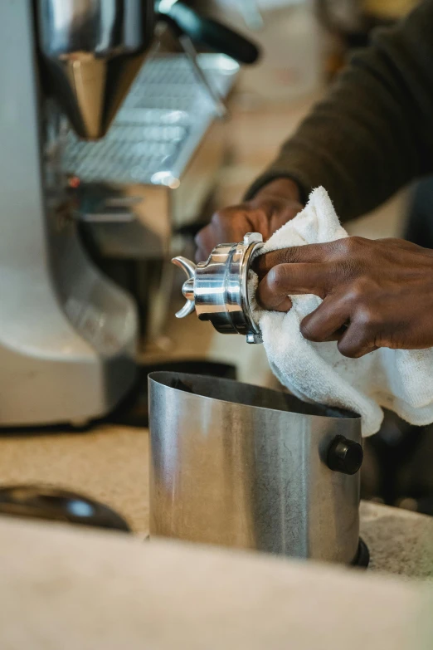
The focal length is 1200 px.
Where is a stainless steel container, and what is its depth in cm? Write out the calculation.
Location: (253, 468)
Edges: (150, 427), (357, 511)
Apparent span = sqrt((357 - 150)**2 + (511 - 427)**2) = 223 px
True span ~ 15.9 cm
Depth = focal length * true span / apparent span = 1200 * 15.9 / 223 = 85.6 cm
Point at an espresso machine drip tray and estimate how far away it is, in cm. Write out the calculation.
Location: (155, 124)
Edges: (82, 180), (231, 59)
Apparent span = sqrt((231 - 82)**2 + (180 - 59)**2) = 192 px
True span ~ 24.3 cm
Depth = focal length * true span / apparent span = 1200 * 24.3 / 192 = 151.9 cm
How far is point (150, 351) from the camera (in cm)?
146.2
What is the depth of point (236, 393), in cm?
92.9
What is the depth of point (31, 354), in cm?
116.6
